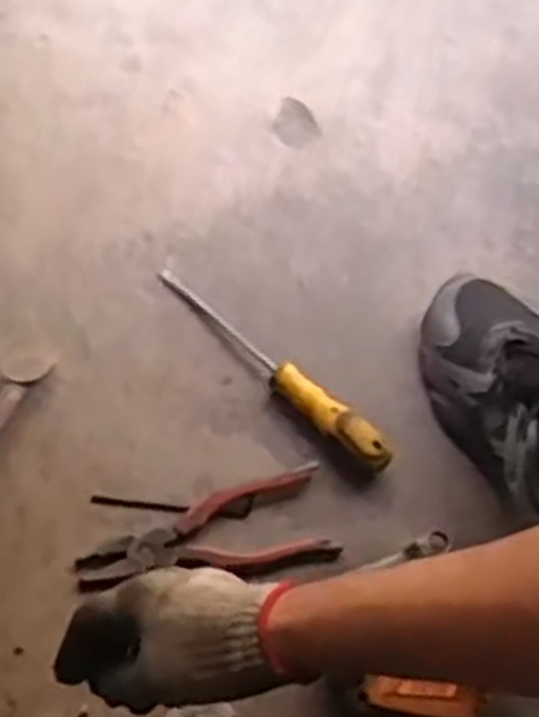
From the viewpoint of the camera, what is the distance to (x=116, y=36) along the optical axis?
1.028 metres

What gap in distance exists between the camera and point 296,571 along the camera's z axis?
0.782 m

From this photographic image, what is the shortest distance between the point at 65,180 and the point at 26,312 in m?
0.144

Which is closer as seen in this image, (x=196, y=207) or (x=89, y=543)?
(x=89, y=543)

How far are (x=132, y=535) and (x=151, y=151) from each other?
14.46 inches

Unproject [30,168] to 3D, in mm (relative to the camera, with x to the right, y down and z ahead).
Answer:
(-214, -168, 945)

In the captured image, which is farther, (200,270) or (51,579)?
(200,270)

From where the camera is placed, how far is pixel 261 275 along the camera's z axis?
919 millimetres

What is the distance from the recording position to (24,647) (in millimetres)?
753

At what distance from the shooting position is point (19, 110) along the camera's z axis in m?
0.986

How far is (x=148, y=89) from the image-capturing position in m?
1.013

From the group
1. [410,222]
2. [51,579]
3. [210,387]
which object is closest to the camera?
[51,579]

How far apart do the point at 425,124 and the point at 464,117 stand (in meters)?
0.039

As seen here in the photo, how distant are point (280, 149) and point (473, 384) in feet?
1.032

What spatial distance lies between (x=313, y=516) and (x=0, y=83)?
0.513 meters

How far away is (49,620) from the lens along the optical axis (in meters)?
0.762

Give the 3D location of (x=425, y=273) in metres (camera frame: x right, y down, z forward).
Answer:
(0.134, -0.072, 0.928)

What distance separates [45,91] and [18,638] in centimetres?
51.8

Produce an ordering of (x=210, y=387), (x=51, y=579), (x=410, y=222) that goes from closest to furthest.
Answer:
(x=51, y=579)
(x=210, y=387)
(x=410, y=222)

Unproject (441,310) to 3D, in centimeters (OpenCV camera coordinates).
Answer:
(13.9, -3.7, 87.4)

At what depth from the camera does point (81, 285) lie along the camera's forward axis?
0.886 m

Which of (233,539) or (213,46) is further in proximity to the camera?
(213,46)

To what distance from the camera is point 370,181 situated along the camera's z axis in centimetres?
98.5
